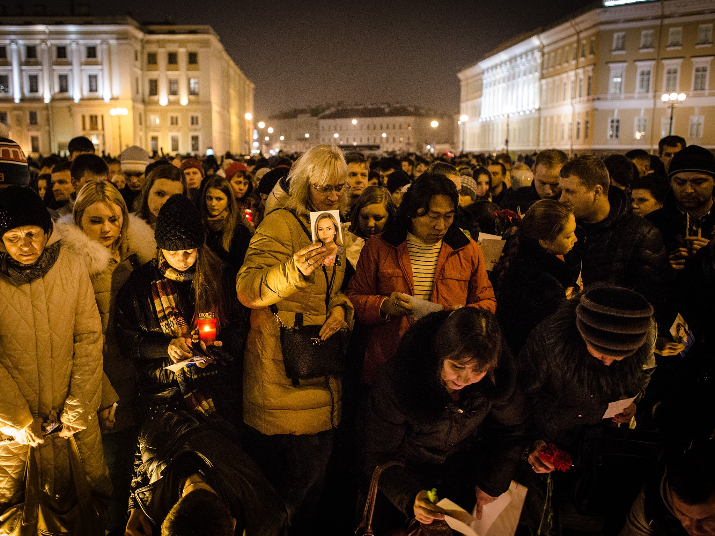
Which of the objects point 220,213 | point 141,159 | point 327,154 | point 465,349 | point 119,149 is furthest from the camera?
point 119,149

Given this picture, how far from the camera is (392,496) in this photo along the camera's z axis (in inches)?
106

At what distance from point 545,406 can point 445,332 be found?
2.98 feet

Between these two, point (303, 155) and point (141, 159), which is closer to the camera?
point (303, 155)

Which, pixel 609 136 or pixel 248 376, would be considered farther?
pixel 609 136

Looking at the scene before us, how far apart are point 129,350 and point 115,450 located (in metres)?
0.95

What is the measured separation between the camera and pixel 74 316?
3088 mm

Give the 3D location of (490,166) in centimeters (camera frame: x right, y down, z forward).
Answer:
(206, -157, 874)

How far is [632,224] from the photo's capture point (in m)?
3.83

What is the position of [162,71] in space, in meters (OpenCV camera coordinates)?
(-23.39, -23.64, 67.75)

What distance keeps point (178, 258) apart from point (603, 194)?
2855 mm

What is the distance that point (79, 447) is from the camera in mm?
3162

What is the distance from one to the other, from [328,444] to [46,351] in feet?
5.26

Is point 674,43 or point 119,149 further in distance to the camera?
point 119,149

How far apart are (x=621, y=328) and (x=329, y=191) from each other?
1.59 m

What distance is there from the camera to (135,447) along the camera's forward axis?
10.7 feet

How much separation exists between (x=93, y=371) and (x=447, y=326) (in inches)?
78.1

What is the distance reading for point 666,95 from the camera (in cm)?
3809

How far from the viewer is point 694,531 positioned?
2600mm

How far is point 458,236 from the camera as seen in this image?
3.55 metres

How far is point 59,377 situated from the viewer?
3.06 metres

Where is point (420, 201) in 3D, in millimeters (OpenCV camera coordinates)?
(383, -400, 3416)

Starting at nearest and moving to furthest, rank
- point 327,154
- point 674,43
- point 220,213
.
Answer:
1. point 327,154
2. point 220,213
3. point 674,43
